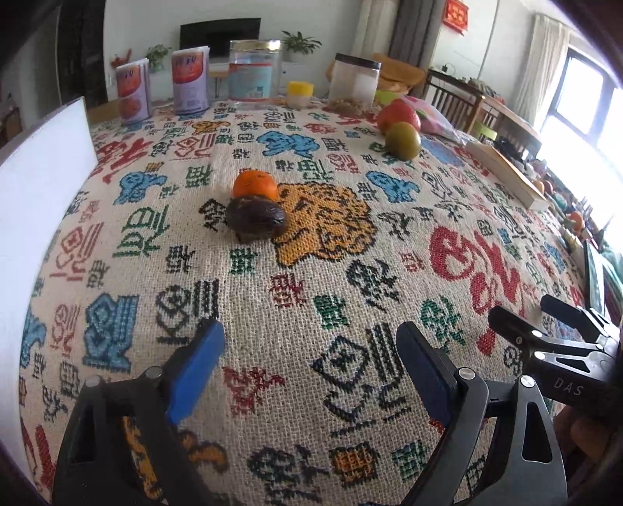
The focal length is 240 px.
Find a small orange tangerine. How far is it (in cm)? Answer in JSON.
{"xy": [255, 184], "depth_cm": 16.3}
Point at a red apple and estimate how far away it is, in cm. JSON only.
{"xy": [398, 114], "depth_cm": 28.3}
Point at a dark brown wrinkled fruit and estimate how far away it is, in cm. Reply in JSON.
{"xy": [256, 221], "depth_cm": 13.8}
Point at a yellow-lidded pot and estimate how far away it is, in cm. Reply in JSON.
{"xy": [300, 93], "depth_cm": 34.5}
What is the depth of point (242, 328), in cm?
12.0
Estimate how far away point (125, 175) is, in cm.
19.3
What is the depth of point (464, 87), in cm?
126.2
